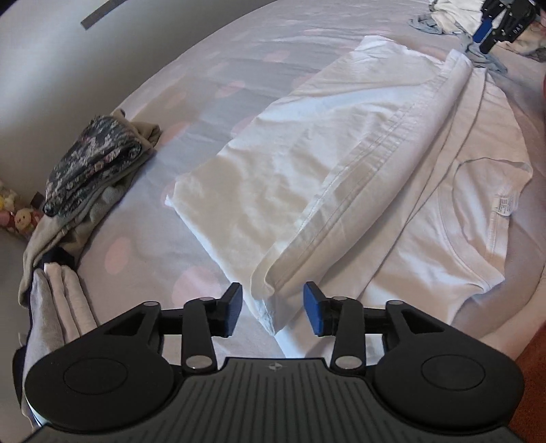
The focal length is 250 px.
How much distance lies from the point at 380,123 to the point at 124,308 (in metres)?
0.433

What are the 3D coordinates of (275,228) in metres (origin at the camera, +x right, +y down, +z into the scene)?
(0.000, 0.001, 0.275)

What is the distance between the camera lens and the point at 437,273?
0.667 feet

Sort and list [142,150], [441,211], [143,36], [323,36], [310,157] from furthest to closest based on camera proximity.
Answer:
[143,36] > [323,36] > [142,150] > [310,157] > [441,211]

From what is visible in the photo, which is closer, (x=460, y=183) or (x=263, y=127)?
(x=460, y=183)

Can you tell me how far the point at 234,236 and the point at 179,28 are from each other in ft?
5.335

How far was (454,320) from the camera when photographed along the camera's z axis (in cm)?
17.9

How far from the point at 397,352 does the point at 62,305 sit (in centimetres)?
42.7

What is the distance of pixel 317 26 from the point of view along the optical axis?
21.39 inches

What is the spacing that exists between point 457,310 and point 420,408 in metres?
0.198

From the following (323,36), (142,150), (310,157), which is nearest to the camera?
(310,157)

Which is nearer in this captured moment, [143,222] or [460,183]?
[460,183]

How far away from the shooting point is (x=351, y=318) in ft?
0.280

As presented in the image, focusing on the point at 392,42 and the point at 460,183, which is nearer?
the point at 460,183

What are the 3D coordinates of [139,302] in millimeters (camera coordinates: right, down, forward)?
(-185, 101, 301)

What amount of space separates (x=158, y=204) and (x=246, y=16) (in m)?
1.072

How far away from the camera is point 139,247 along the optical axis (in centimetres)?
34.6

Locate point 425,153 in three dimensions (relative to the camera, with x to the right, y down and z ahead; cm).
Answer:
(18.0, -8.9, 25.8)

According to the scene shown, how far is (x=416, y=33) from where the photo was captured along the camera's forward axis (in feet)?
1.336

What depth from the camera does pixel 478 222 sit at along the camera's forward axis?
0.682 ft

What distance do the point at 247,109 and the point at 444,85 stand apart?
0.342m

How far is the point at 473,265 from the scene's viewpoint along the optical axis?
0.628 feet

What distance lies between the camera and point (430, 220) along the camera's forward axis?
227mm
